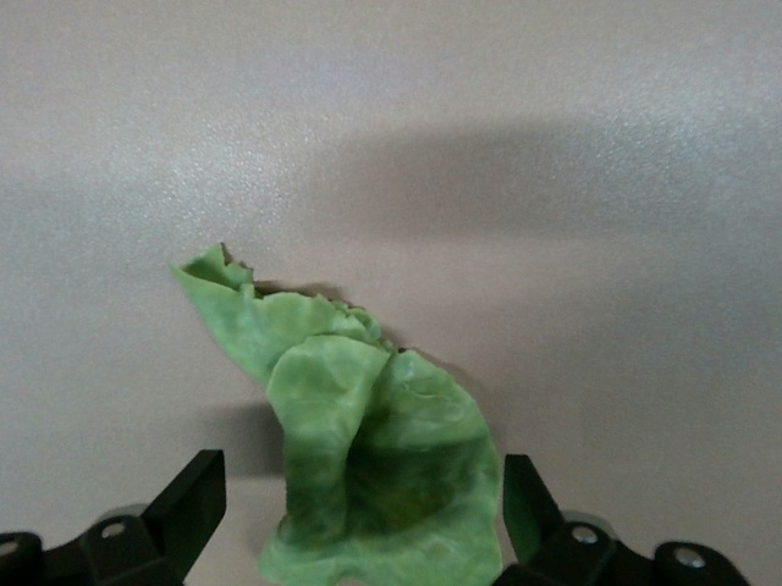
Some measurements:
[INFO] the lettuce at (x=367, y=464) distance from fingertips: 1.5 cm
